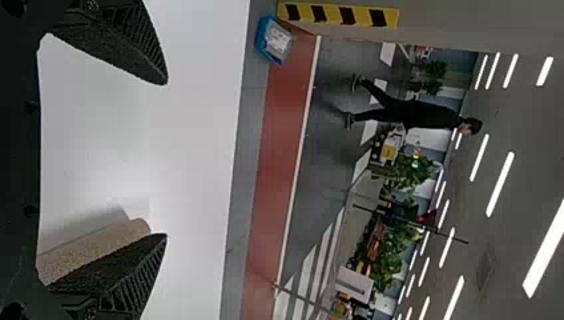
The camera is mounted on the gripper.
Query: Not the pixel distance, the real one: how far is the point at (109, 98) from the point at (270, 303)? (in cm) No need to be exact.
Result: 375 centimeters.
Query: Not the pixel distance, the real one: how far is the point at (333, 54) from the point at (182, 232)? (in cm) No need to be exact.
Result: 326 centimeters.
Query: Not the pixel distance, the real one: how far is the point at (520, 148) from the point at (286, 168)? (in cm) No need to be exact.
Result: 449 centimeters.
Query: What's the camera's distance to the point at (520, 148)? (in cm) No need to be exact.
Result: 486 centimeters.
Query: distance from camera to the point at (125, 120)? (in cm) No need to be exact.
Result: 30 centimeters.
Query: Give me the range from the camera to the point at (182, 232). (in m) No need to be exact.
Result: 0.42 meters.
